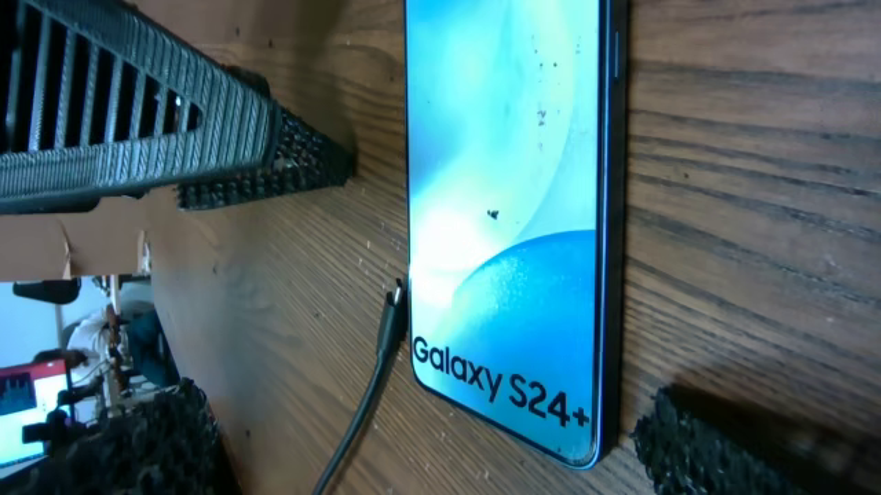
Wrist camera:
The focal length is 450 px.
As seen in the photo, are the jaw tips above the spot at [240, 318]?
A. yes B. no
B
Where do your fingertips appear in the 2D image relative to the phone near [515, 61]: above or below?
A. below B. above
A
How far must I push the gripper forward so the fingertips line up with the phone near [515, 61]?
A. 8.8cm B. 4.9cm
B
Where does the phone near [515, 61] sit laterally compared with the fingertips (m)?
right by 0.019m
